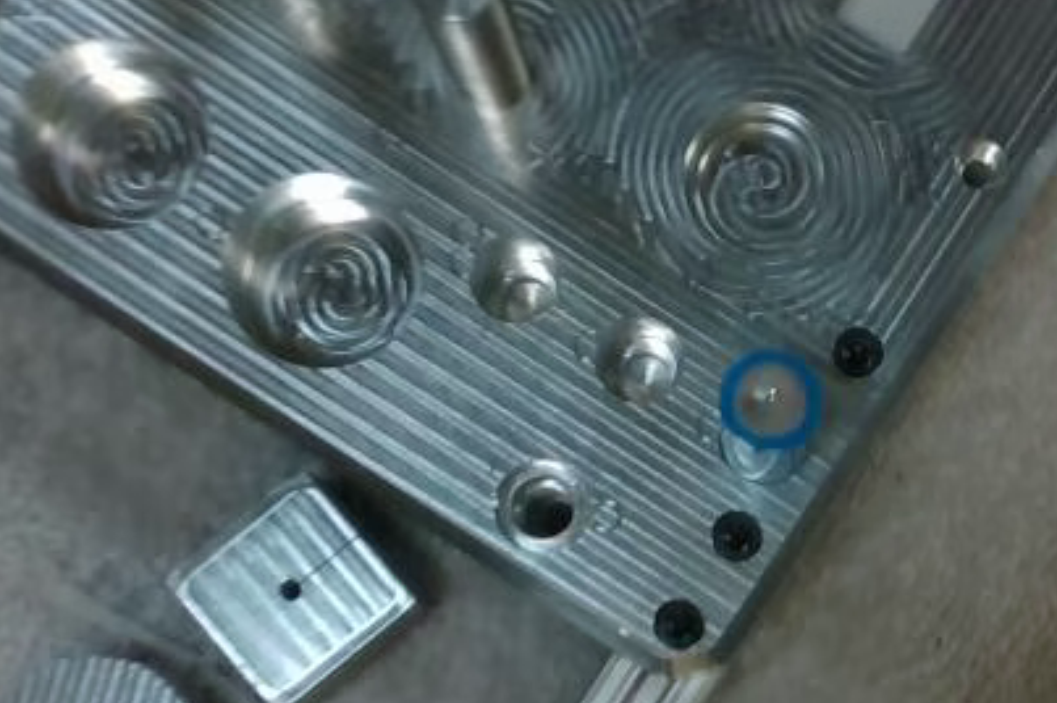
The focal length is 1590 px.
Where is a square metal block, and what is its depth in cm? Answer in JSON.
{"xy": [292, 594], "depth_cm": 35.0}
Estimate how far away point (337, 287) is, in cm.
32.7
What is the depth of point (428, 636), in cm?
37.7
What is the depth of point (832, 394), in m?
0.328
